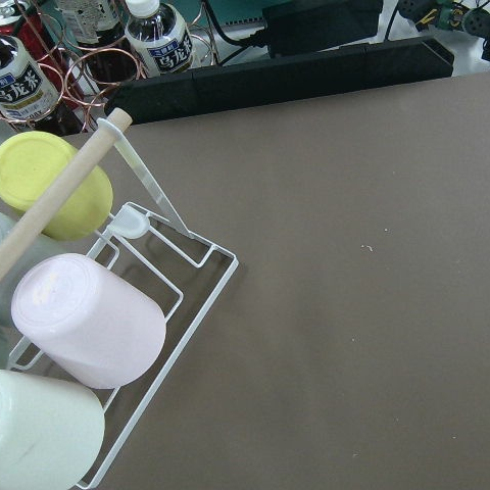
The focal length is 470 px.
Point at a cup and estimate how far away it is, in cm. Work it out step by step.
Location: (94, 324)
Edges: (27, 274), (150, 366)
Span in the image = √((150 − 27)² + (366 − 274)²) = 154 px
True span ≈ 10.0 cm
Depth = focal length × true span / span in the image = 470 × 10.0 / 154 = 30.5 cm
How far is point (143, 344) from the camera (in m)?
0.32
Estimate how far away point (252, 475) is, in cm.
38.4
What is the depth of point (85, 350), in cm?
29.0
